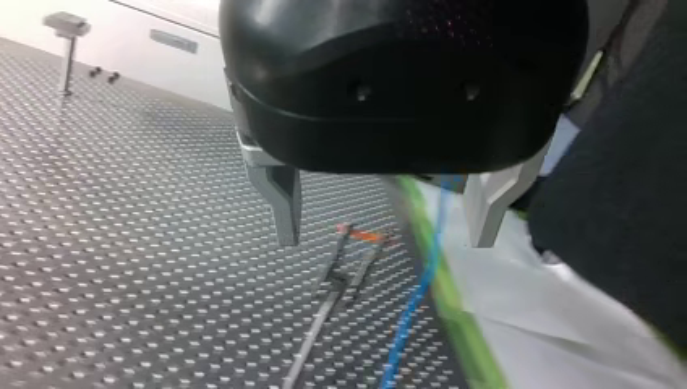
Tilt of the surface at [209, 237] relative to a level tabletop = 0 deg
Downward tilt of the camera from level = 23 deg
